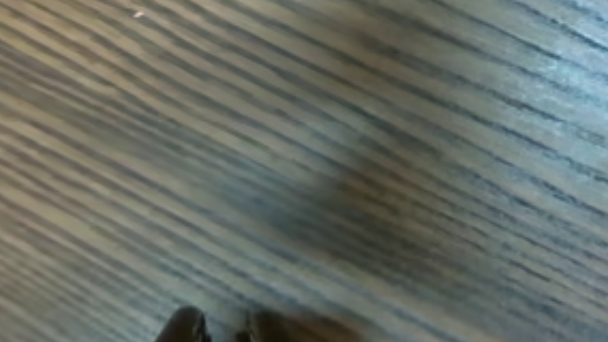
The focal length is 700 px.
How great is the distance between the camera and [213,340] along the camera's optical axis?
14.2cm

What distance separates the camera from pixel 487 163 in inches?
5.15

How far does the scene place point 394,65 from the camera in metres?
0.132

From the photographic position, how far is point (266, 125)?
0.136 metres

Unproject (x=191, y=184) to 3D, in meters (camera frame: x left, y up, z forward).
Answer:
(0.023, -0.003, 0.140)

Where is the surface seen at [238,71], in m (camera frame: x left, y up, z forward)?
(0.013, 0.020, 0.136)

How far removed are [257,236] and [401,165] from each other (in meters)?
0.031

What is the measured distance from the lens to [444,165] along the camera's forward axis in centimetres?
13.2

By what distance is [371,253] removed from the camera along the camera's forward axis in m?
0.136

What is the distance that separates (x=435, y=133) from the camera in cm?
13.2

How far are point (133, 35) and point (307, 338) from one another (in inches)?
2.74

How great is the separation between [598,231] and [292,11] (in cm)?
6.7

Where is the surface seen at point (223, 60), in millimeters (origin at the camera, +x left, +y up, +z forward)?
(16, 22, 136)

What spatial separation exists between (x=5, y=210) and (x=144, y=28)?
0.166 feet

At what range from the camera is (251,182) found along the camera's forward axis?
0.138m

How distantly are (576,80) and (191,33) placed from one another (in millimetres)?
72

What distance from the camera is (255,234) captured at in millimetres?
139

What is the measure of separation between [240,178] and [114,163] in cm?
2.7
